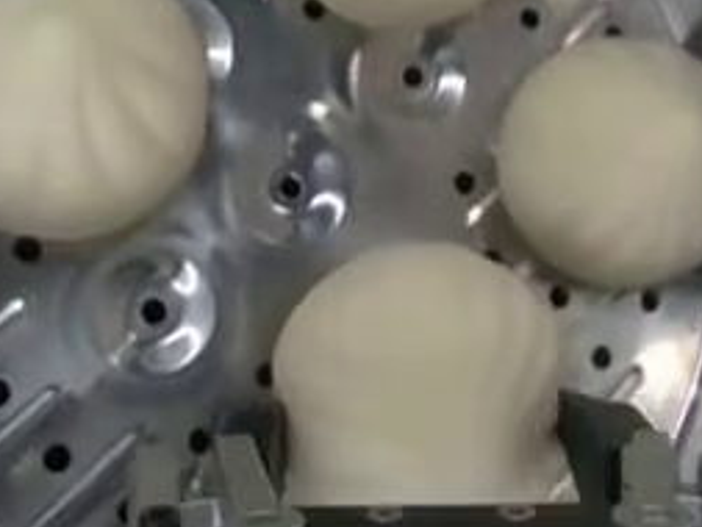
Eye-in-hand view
point [165, 417] z distance from camera - 9.8 in
camera-to-point [317, 253] distance - 10.3 in
more remote of point [23, 317] and point [76, 31] - Point [23, 317]
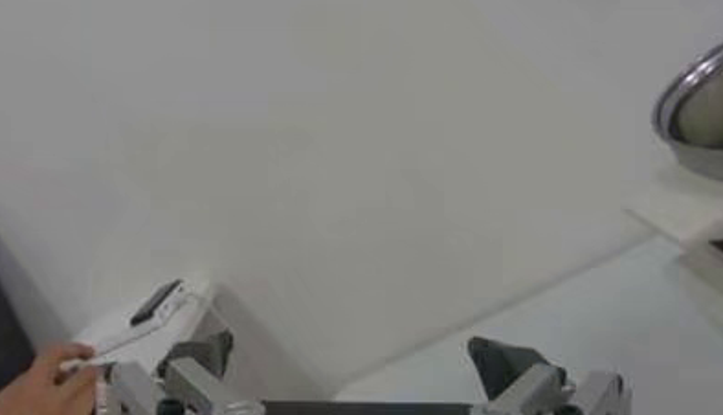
point [13, 160] z distance from camera - 28.6 in
camera-to-point [98, 175] distance - 28.5 in
